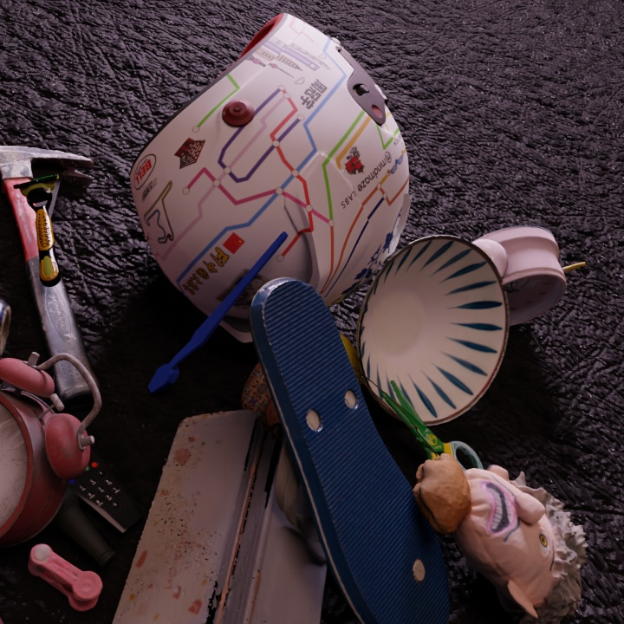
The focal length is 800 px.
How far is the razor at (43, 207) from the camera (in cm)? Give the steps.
Opposite edges: (29, 180), (57, 282)
Actual span across the line of sight: about 9.8 cm
Span in pixels = sqrt((57 - 29)^2 + (282 - 180)^2) = 106 px
Distance from the camera = focal length * actual span / span in pixels = 800 * 9.8 / 106 = 74.0 cm
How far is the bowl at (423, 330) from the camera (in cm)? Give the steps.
Opposite edges: (431, 235), (431, 425)
Actual span across the line of sight: about 18.1 cm
Span in pixels = 425 - 235 = 190 px
Distance from the camera = focal length * actual span / span in pixels = 800 * 18.1 / 190 = 76.2 cm
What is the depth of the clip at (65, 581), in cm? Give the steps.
Opposite edges: (29, 558), (98, 599)
Actual span across the line of sight: about 5.5 cm
Span in pixels = sqrt((98 - 29)^2 + (599 - 558)^2) = 80 px
Distance from the camera = focal length * actual span / span in pixels = 800 * 5.5 / 80 = 55.0 cm
